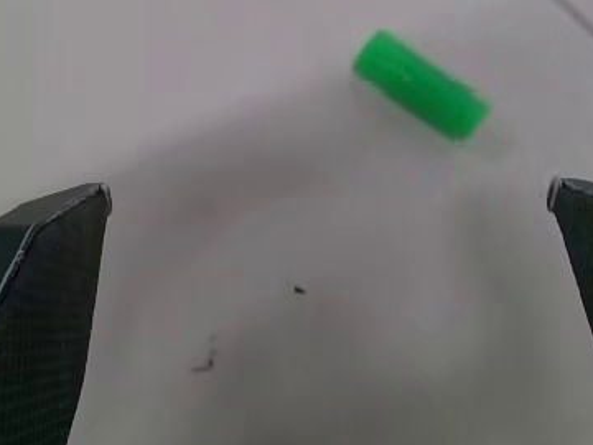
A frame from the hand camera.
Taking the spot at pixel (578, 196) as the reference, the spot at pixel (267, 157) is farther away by 54 millimetres.
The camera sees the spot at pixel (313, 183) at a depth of 153 millimetres.
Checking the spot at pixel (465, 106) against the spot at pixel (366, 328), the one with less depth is the spot at pixel (366, 328).
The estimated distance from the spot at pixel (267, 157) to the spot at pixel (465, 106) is 51 millimetres.
